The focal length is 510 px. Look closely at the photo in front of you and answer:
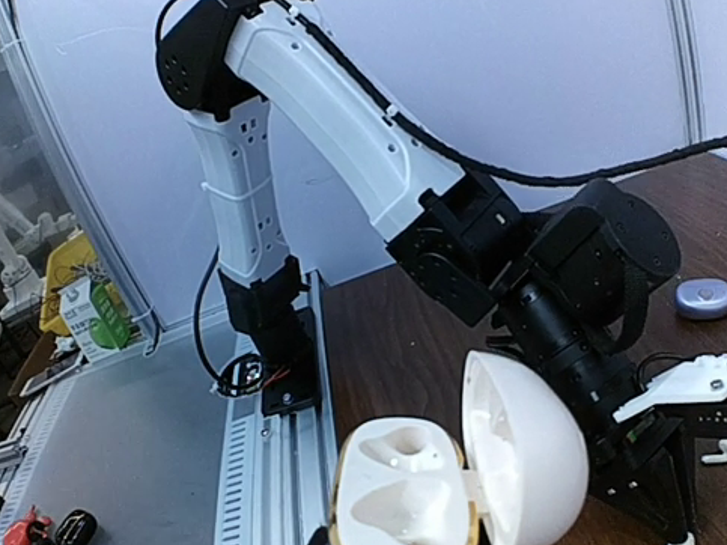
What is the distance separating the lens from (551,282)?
0.937ft

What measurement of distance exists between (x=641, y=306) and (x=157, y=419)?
0.575 metres

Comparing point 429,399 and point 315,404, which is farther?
point 315,404

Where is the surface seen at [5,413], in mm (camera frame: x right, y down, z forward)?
(-2107, 808, 2409)

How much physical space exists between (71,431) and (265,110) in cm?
55.1

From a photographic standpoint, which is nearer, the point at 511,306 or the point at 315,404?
the point at 511,306

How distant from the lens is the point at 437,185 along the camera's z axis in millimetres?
303

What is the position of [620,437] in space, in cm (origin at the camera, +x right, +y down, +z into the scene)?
(14.6, 9.5, 25.6)

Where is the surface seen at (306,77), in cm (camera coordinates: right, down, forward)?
(-3.7, -12.3, 30.6)

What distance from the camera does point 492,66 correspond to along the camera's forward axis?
0.701 meters

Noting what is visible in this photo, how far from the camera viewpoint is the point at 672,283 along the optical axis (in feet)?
1.625

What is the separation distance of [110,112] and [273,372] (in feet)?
1.453

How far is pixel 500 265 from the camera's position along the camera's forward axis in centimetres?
31.1

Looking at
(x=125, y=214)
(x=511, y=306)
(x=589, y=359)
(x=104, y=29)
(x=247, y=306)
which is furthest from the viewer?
(x=125, y=214)

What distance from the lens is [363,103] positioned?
0.305m

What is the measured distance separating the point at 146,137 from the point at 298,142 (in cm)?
22.6

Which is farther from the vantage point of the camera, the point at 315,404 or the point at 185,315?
the point at 185,315

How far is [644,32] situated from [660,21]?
4.0 centimetres

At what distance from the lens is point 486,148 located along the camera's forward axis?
2.476ft

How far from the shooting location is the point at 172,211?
28.95 inches

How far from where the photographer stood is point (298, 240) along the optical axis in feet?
2.583

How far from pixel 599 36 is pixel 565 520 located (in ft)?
2.727

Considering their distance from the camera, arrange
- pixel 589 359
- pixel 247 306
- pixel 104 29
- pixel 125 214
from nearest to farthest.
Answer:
pixel 589 359 < pixel 247 306 < pixel 104 29 < pixel 125 214
